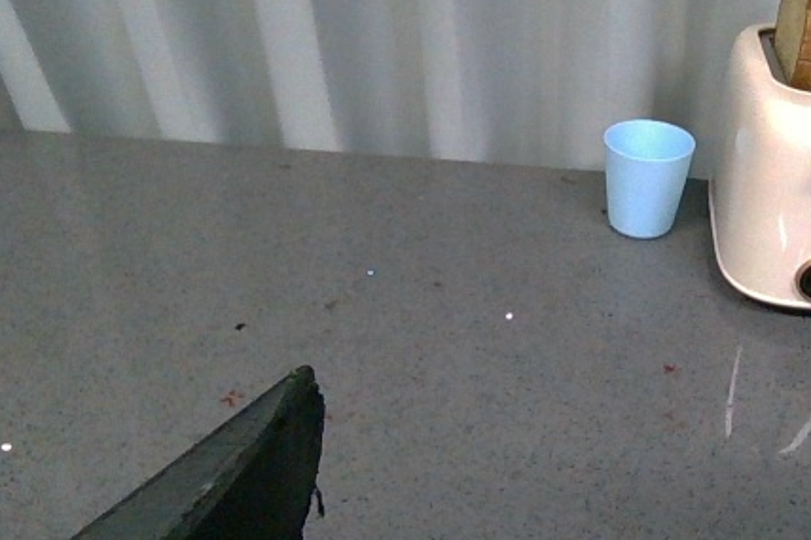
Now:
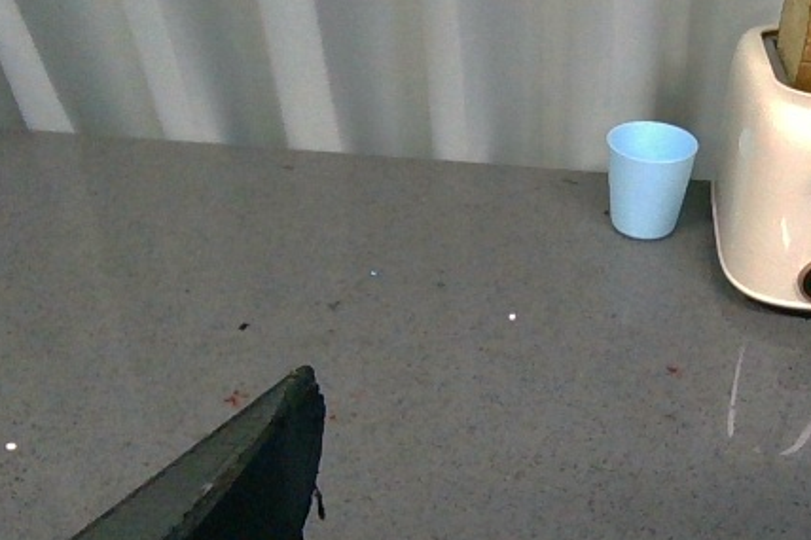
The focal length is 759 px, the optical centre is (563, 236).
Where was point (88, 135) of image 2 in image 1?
[83, 135]
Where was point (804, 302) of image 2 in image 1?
[801, 300]
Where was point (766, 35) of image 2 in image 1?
[763, 33]
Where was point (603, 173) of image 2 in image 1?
[600, 172]
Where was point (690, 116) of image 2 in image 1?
[687, 115]
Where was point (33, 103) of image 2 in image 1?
[29, 103]
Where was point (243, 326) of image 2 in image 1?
[240, 326]
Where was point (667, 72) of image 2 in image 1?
[664, 71]
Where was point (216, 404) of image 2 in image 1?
[213, 404]
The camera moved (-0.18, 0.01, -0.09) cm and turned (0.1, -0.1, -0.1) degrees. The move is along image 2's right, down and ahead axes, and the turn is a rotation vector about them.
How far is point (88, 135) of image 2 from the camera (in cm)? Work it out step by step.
In image 1: (83, 135)
Lens distortion: small
Without the rotation = (83, 135) rotated by (-0.1, 0.1, 0.1) degrees = (85, 136)
Parallax in x = 85 - 88 = -3 px, too small to triangulate
Estimated depth ~ 83.9 cm
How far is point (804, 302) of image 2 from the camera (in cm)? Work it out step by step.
In image 1: (801, 300)
Lens distortion: small
Without the rotation = (801, 300) rotated by (-0.1, 0.1, 0.1) degrees = (802, 302)
Parallax in x = 802 - 804 = -2 px, too small to triangulate
Estimated depth ~ 56.0 cm
